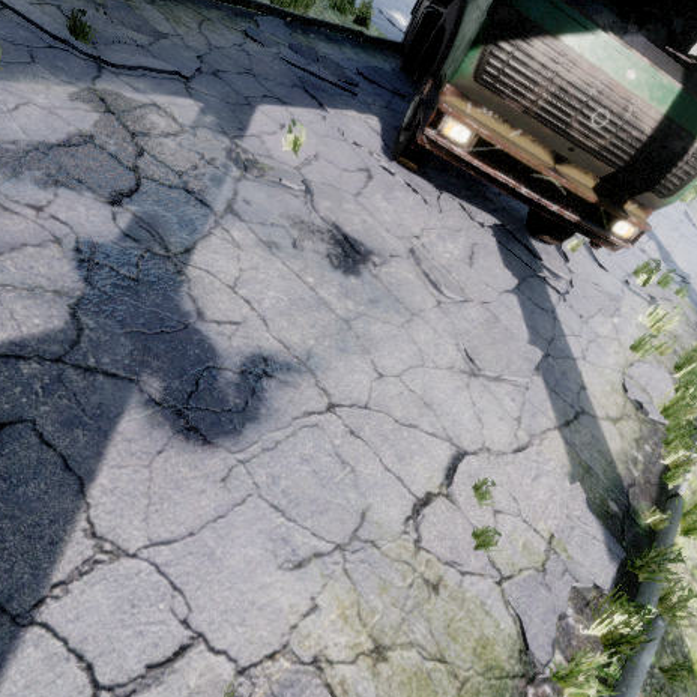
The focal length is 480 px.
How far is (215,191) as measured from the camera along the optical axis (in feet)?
14.8

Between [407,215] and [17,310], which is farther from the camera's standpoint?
[407,215]

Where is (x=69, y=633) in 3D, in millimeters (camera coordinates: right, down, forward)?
(-1145, 1183, 2044)

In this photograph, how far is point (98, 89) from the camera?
4.78m

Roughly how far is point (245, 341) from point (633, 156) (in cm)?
439

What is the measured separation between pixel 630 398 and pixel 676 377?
157cm

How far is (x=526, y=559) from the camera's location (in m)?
3.22

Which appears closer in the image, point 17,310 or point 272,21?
point 17,310

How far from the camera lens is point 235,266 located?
3.96 m

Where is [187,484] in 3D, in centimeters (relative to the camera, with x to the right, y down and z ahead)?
(-86, 74, 264)

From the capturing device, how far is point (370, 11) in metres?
11.2

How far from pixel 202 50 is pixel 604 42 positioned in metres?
4.72

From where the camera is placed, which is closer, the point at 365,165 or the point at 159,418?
the point at 159,418

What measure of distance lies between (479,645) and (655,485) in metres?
2.87

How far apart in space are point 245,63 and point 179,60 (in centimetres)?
115

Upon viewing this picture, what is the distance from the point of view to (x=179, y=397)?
9.77 ft

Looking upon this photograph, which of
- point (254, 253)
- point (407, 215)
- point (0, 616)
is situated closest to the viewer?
point (0, 616)

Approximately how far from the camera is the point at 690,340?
7421 millimetres

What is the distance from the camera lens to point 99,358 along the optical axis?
294 centimetres

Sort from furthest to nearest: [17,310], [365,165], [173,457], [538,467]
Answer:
[365,165], [538,467], [17,310], [173,457]

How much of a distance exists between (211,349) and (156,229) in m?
1.20

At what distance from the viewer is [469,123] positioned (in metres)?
4.81

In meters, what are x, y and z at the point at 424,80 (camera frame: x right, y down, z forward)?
(1.04, -3.59, 6.56)
